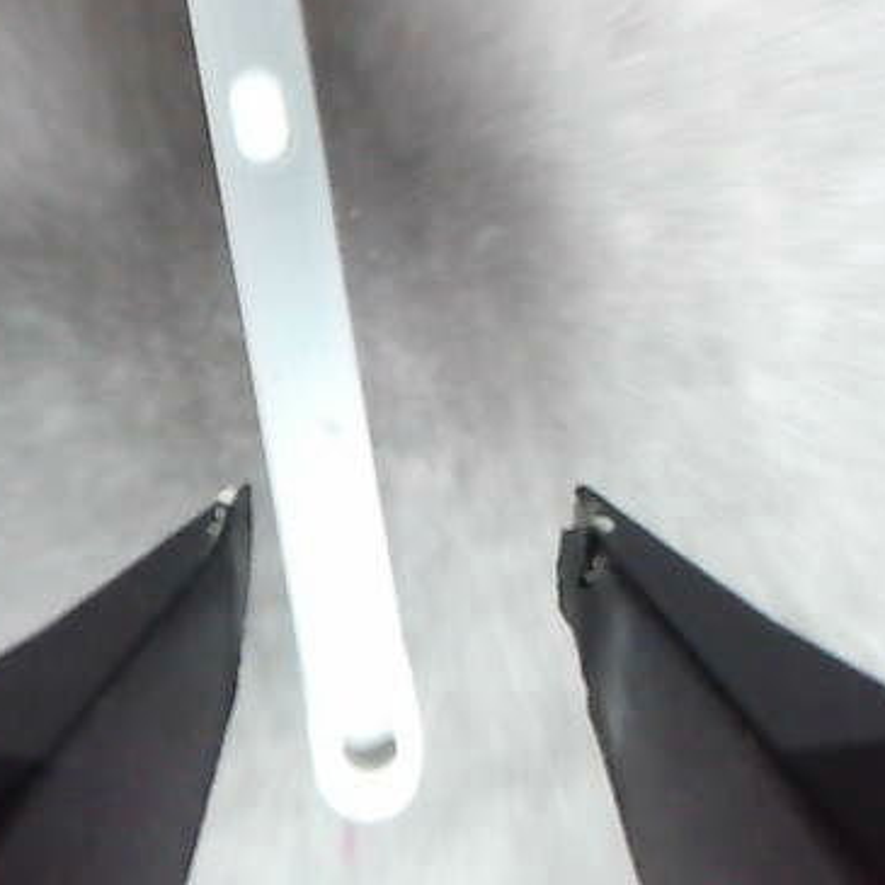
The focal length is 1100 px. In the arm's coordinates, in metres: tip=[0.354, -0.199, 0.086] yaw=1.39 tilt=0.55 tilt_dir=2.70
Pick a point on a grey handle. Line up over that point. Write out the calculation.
Grey handle: pixel (299, 352)
Going straight down, the gripper lands at: (357, 519)
Error right in the picture ≈ -0.010 m
Error up in the picture ≈ 0.029 m
Picture right, in the arm's axes = (cos(yaw), sin(yaw)) = (cos(1.39), sin(1.39)) = (0.180, 0.984)
Picture up, in the arm's axes = (-sin(yaw), cos(yaw)) = (-0.984, 0.180)
Move = error right × picture right + error up × picture up = -0.010 × (0.180, 0.984) + 0.029 × (-0.984, 0.180) = (-0.030, -0.005) m
Goal = tip + move = (0.354, -0.199) + (-0.030, -0.005) = (0.324, -0.204) m
Length of the move = √((-0.030)² + (-0.005)²) = 0.030 m
Lined up already (within 0.02 m)? 0.030 ≥ 0.02, so no
